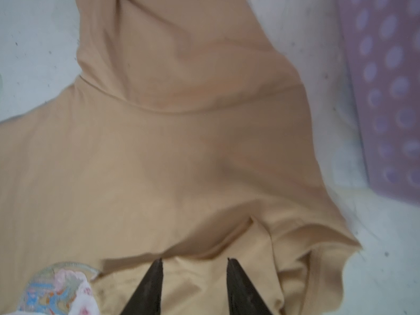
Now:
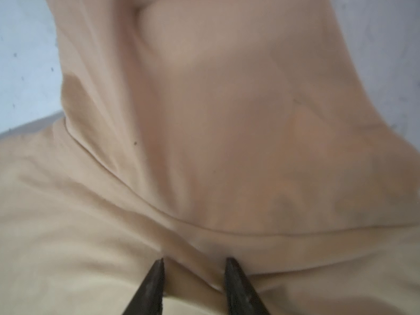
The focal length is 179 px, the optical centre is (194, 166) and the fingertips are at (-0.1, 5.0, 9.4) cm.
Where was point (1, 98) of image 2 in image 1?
[39, 81]
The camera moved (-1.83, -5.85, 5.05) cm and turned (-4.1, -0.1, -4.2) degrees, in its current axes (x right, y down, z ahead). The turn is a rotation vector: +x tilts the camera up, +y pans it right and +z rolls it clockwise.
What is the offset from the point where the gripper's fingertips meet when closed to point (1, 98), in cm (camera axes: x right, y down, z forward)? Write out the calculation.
In image 1: (39, 81)
Lens distortion: small
Without the rotation = (39, 81) rotated by (4.1, 0.1, 4.2) degrees = (41, 53)
Parallax in y = 53 − 98 = -45 px
Pixels from centre = 53 − 166 = -113 px
Depth = (focal length × move down − pixels from centre × move ahead) ÷ parallax = (179 × (-5.85) − (-113) × 5.05) ÷ (-45) = (-1047.15 − (-570.65)) ÷ (-45) = -476.5 ÷ (-45) = 10.6 cm
Right of the camera = (x − centre x) × depth ÷ focal length = (1 − 194) × 10.6 ÷ 179 = -11.4 cm
Down from the camera = (y − centre y) × depth ÷ focal length = (98 − 166) × 10.6 ÷ 179 = -4.0 cm
From the fingertips = (right, down, depth) − fingertips = (-11.4, -4.0, 10.6) − (-0.1, 5.0, 9.4) = (-11.3, -9.0, 1.2) cm
Between the fingers? no
